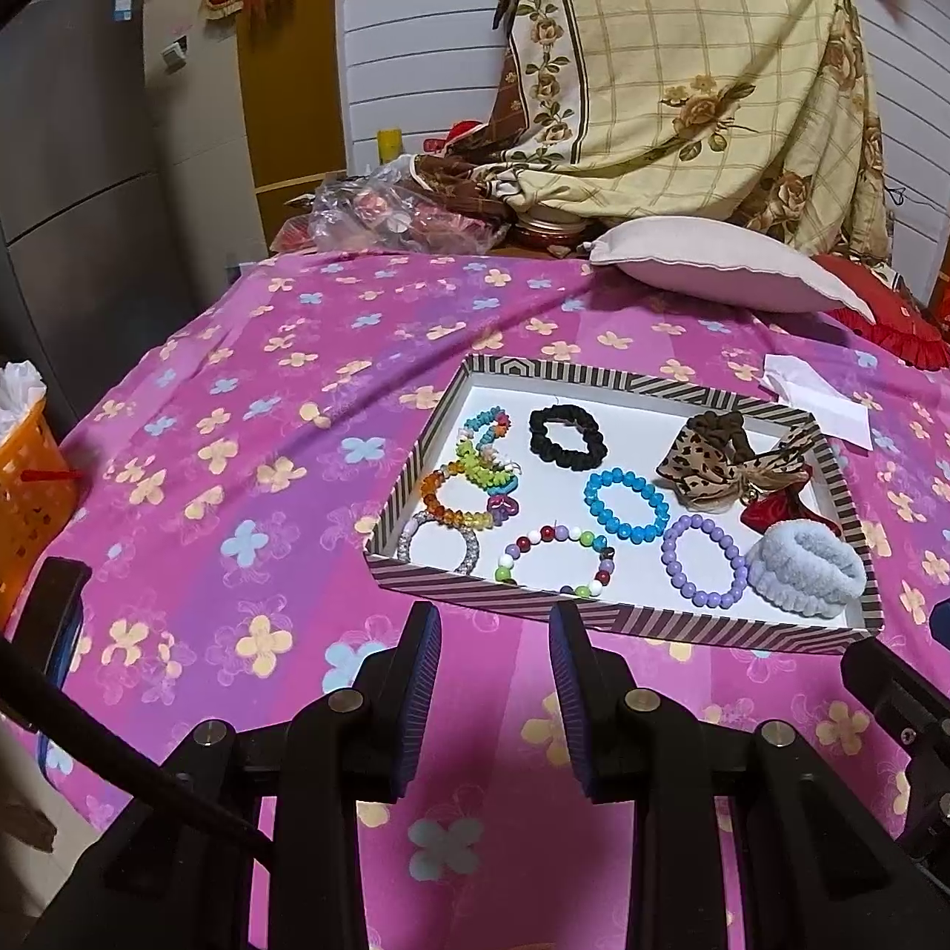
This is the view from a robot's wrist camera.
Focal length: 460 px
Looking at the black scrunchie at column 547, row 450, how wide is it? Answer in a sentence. The black scrunchie at column 547, row 450 has a width of 2.4 inches.
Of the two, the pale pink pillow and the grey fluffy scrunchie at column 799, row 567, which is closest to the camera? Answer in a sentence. In this photo, of the pale pink pillow and the grey fluffy scrunchie at column 799, row 567, the one closer to the camera is the grey fluffy scrunchie.
